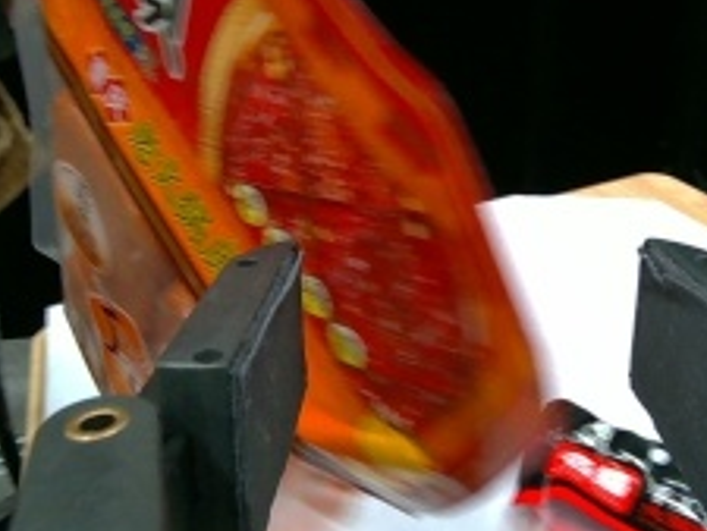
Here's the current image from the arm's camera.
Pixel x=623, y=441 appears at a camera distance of thirty-four centimetres.
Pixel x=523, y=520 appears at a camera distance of thirty-one centimetres.
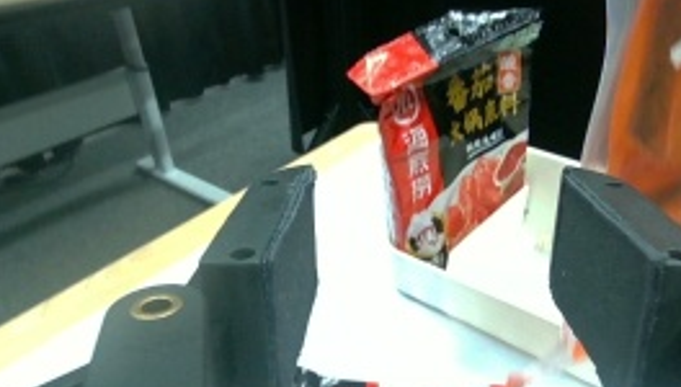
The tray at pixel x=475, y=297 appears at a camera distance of thirty-nine centimetres.
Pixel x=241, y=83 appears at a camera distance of two hundred eighty-two centimetres.
